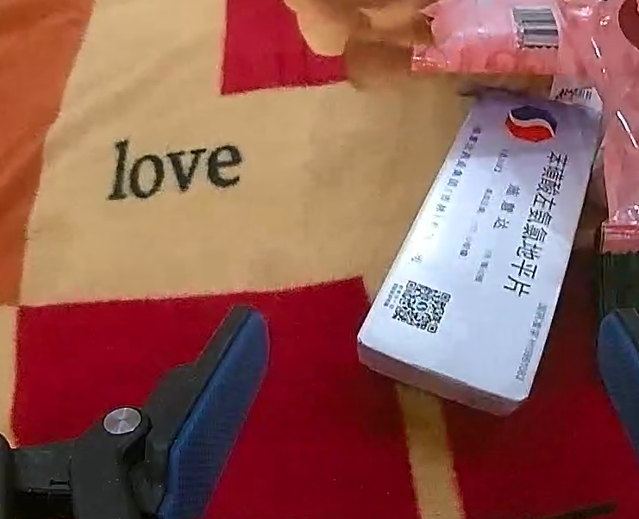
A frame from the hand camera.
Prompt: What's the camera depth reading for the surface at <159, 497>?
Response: About 2.9 in

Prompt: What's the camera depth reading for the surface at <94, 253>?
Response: About 7.2 in

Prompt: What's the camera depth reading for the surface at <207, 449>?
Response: About 3.5 in

